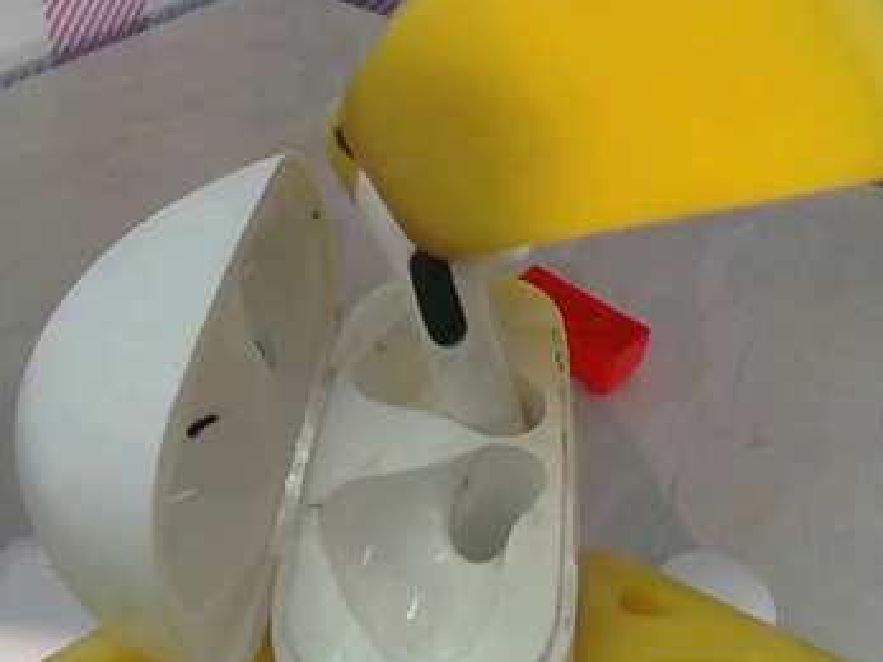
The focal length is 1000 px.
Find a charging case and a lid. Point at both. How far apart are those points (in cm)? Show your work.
Charging case: at (240, 462), depth ~ 6.9 cm
Lid: at (169, 411), depth ~ 5.9 cm
Gap across the image ~ 0.6 cm
Depth gap = 6.9 - 5.9 = 1.0 cm
Distance = sqrt(gap across the image**2 + depth gap**2) = sqrt(0.6**2 + 1.0**2) = 1.2 cm
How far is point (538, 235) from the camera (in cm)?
7.0
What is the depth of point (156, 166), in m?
0.554
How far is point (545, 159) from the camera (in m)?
0.067
